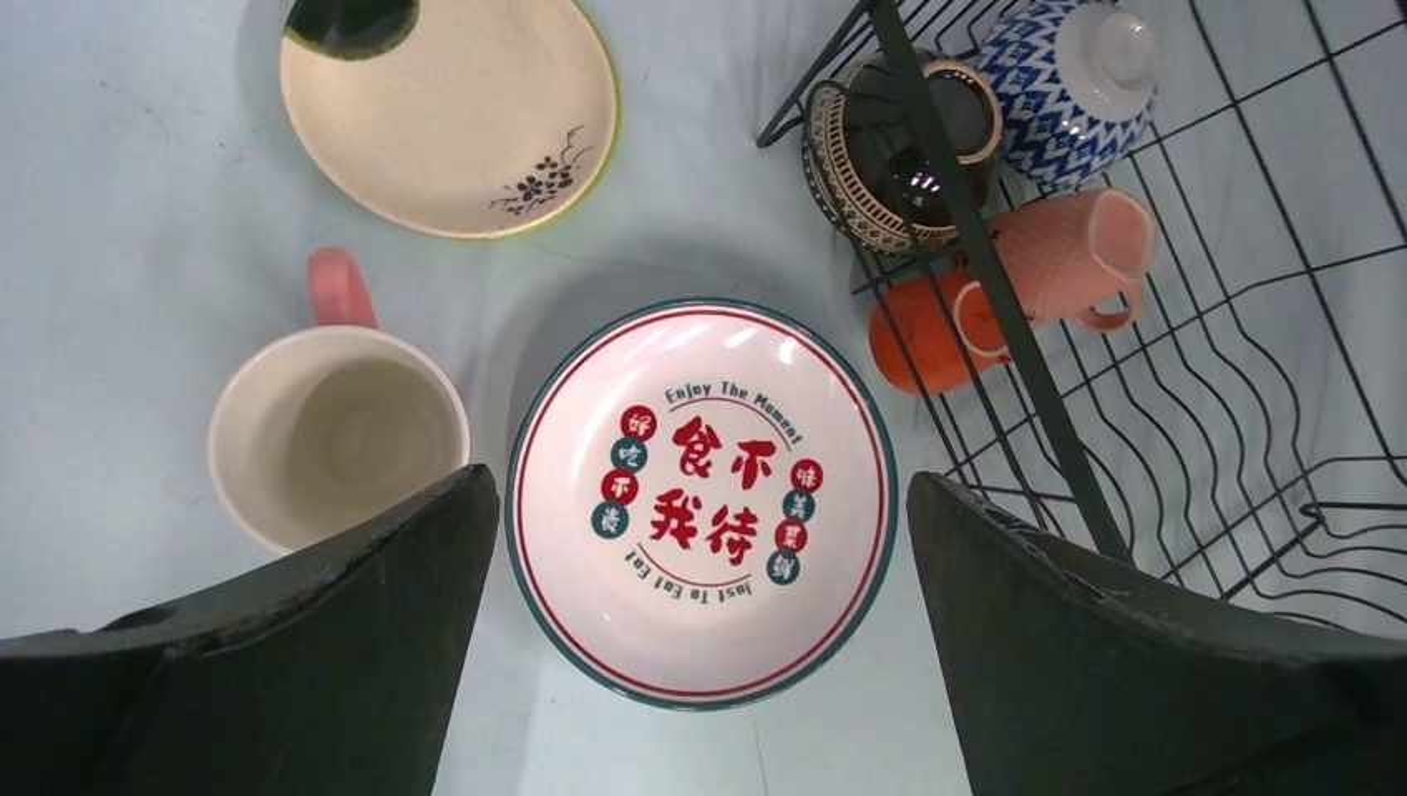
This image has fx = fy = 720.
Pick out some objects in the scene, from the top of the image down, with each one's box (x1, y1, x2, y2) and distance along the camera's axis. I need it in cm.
black wire dish rack: [757, 0, 1407, 637]; 48.2 cm
beige plate: [280, 0, 619, 239]; 35.7 cm
blue and white bowl: [976, 0, 1158, 191]; 39.3 cm
dark brown patterned bowl: [803, 58, 1002, 255]; 36.1 cm
pink mug: [989, 189, 1156, 333]; 34.3 cm
pink mug: [207, 247, 470, 554]; 31.4 cm
orange mug: [869, 272, 1010, 395]; 36.3 cm
white plate with red text: [504, 298, 896, 710]; 36.4 cm

